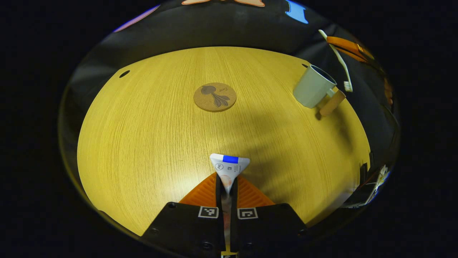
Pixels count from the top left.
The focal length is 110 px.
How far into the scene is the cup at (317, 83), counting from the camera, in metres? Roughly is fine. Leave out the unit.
0.16
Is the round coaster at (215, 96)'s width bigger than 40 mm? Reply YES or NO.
YES
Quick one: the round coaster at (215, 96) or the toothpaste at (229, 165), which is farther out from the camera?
round coaster
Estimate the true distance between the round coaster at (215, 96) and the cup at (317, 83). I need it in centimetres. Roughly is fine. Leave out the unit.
21
